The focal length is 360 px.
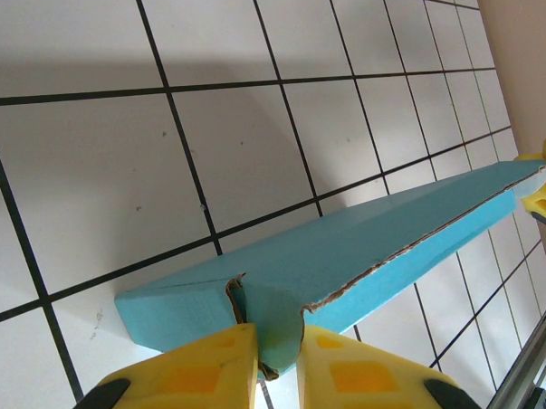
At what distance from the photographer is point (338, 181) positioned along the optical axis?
0.32 metres

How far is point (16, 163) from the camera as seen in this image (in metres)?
0.17

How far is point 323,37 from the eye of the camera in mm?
336

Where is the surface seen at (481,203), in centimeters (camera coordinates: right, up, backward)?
(9.0, 0.1, -15.4)

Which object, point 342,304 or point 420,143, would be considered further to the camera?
point 420,143

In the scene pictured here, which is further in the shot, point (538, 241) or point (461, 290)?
point (538, 241)

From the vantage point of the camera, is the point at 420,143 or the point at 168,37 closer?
the point at 168,37

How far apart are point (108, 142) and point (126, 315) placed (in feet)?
0.32

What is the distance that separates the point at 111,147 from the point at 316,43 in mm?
214

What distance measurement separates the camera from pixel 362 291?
0.357 ft

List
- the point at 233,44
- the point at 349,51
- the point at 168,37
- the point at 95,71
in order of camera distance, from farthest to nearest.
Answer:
the point at 349,51
the point at 233,44
the point at 168,37
the point at 95,71

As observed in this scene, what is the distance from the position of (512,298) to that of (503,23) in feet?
1.48

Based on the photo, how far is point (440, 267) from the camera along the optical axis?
0.40 metres

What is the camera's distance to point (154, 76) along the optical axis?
227 mm

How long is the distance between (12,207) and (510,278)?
0.59 meters

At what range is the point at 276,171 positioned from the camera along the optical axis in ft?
0.91

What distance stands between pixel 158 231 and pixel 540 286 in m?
0.63

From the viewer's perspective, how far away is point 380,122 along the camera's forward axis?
370mm

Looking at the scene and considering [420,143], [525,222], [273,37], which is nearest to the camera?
[273,37]

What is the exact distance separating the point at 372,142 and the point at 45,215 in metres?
0.29

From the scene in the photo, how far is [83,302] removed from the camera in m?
0.18

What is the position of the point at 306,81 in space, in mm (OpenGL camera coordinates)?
(29, 106, -312)

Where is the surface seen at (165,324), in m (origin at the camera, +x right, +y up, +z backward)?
(-0.047, -0.052, -0.154)
